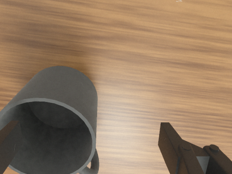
**Question:** Which way, and how far, should the hand shift sideways to be centered on the mug seen at <54, 125>?
**Answer:** 5.6 cm left

**Question:** How far ahead of the fingertips is the mug seen at <54, 125>, measured along the gripper's pointing direction?
**Answer:** 9.2 cm

